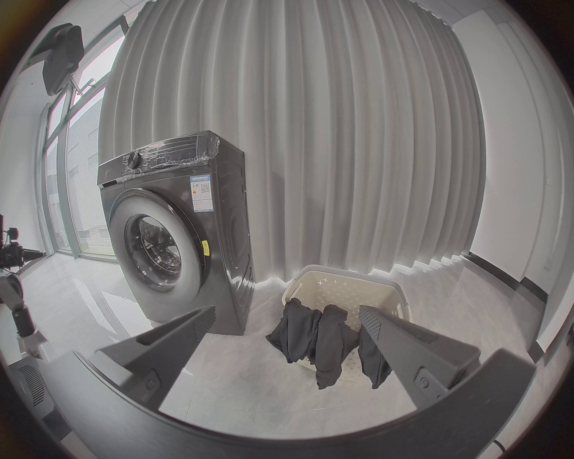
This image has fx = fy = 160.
Prompt: Find the depth of pixel [162, 207].
Response: around 15 inches

Prompt: What is the depth value of pixel [393, 309]?
Response: around 18 inches

Prompt: What's the distance from my viewpoint to pixel [271, 255]?
Response: around 41 inches

Prompt: What's the depth to pixel [273, 86]?
Response: around 27 inches

Prompt: What's the depth to pixel [188, 180]?
Response: around 16 inches

Prompt: How far into the scene is pixel [186, 111], counting from the camera?
Response: around 27 inches

Prompt: Does pixel [235, 290] fall at a range of less than 17 inches from the camera? Yes or no?
Response: no

